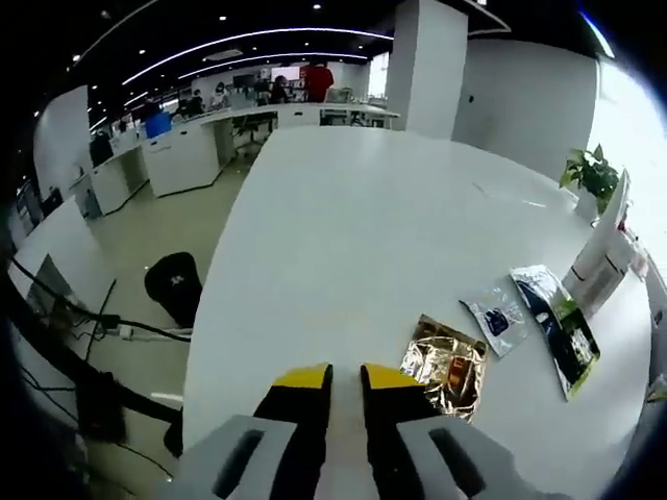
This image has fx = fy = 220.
the point at [195, 181] z-depth - 1848 millimeters
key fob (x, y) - not found
estimated depth of the point at [476, 266] - 204 millimeters
